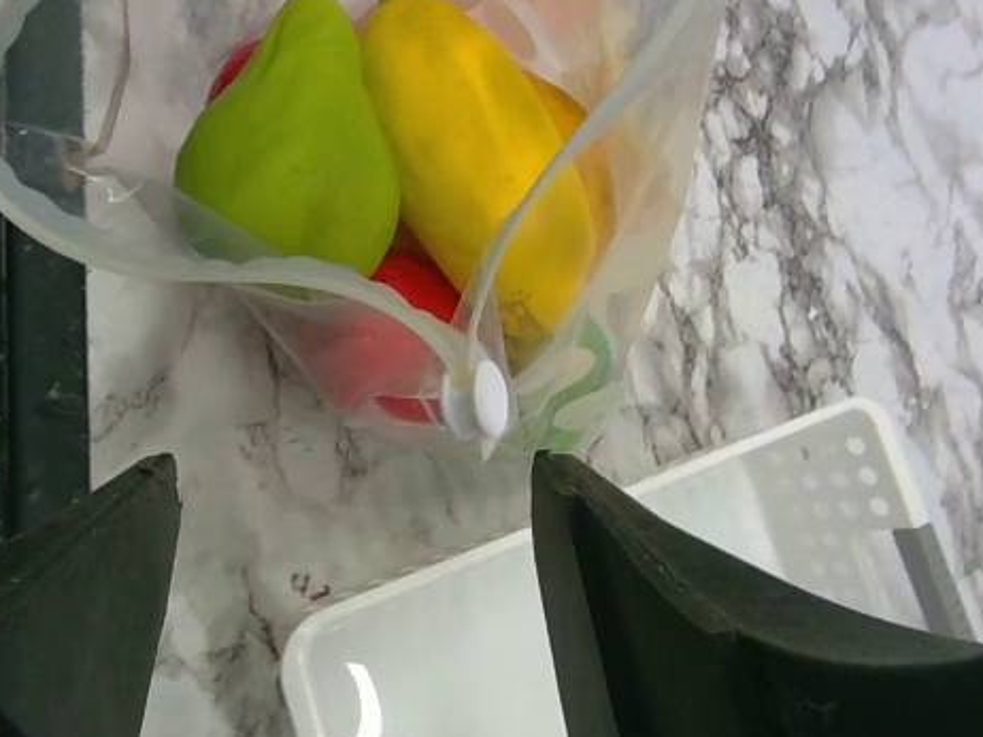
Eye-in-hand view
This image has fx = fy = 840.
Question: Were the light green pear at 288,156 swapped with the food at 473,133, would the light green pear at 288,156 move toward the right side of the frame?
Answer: yes

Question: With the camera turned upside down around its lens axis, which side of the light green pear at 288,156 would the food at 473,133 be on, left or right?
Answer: left

